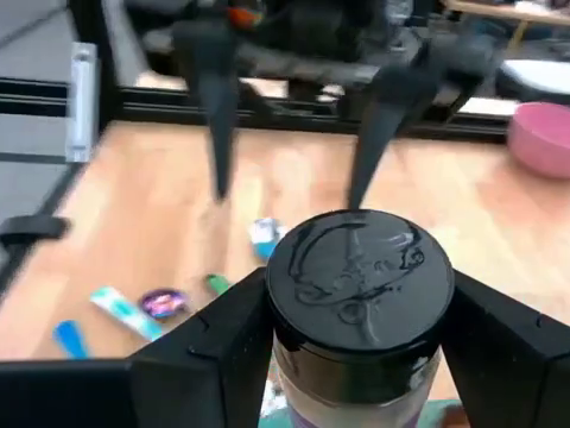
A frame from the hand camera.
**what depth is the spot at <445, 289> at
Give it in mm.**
83 mm.

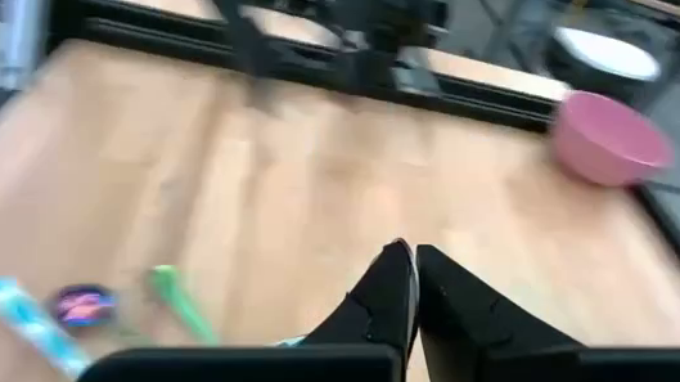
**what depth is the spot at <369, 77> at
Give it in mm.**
536 mm.

